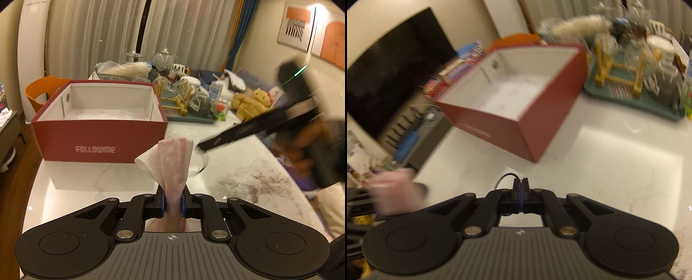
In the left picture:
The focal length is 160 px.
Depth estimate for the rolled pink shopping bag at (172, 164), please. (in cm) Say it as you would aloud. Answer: eleven centimetres
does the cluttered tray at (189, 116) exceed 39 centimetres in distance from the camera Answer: yes
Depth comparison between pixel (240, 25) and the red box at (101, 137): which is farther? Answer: pixel (240, 25)
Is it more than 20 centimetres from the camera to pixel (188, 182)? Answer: yes
